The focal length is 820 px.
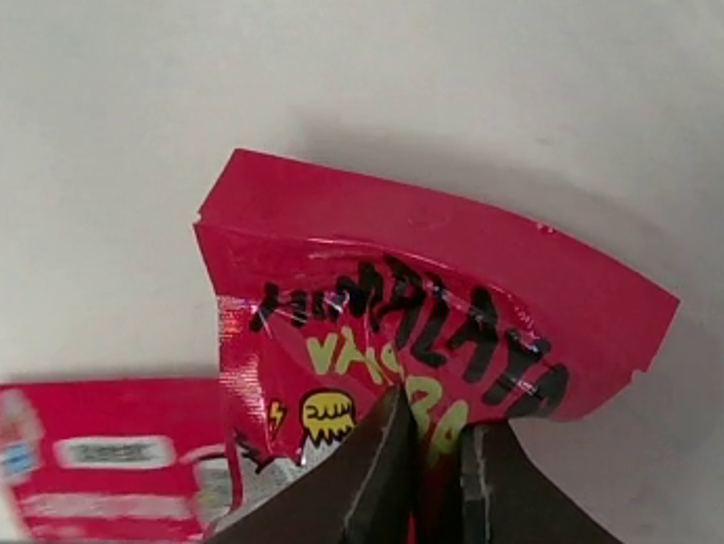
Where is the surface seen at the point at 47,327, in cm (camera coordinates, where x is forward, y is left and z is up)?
(21.8, 7.8, -1.4)

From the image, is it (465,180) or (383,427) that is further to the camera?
(465,180)

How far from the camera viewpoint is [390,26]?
16.7cm

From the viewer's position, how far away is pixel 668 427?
6.00 inches

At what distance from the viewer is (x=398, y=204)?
0.475ft

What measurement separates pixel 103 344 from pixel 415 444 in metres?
0.110

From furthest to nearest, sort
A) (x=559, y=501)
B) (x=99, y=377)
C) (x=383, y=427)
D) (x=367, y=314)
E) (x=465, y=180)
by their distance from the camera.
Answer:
1. (x=99, y=377)
2. (x=465, y=180)
3. (x=367, y=314)
4. (x=383, y=427)
5. (x=559, y=501)

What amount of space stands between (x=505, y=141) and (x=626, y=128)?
2.4 centimetres

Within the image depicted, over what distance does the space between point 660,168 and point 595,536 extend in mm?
88

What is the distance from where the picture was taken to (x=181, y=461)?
200 mm

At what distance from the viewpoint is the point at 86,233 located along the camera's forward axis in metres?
0.208

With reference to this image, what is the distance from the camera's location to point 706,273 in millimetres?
146

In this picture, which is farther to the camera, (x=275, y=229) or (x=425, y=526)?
(x=275, y=229)

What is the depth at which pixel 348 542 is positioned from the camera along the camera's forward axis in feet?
0.263

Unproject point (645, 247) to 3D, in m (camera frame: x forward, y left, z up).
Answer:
(0.150, -0.053, 0.005)

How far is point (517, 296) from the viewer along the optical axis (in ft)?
0.422

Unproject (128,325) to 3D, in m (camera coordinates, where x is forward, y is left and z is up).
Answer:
(0.206, 0.056, -0.013)

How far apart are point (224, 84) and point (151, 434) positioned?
84 millimetres

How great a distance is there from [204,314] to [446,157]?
0.229 feet

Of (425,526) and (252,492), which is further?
(252,492)

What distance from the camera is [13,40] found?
20.9cm

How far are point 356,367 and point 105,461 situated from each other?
0.094m

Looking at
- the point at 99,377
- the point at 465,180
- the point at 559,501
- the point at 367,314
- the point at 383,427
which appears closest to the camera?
the point at 559,501
